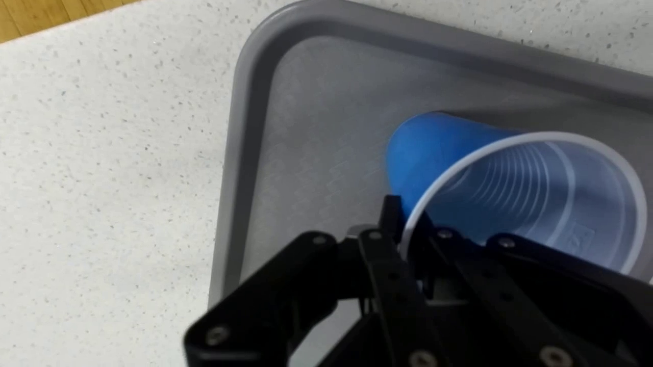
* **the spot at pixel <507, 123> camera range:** 24.0 centimeters.
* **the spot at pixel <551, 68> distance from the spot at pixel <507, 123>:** 4.0 centimeters.
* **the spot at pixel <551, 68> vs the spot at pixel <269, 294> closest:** The spot at pixel <269, 294>.
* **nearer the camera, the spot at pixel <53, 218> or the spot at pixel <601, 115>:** The spot at pixel <601, 115>.
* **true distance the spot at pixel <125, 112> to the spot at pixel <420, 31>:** 20.6 centimeters.
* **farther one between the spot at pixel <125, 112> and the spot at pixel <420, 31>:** The spot at pixel <125, 112>.
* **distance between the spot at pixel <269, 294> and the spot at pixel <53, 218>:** 29.7 centimeters.
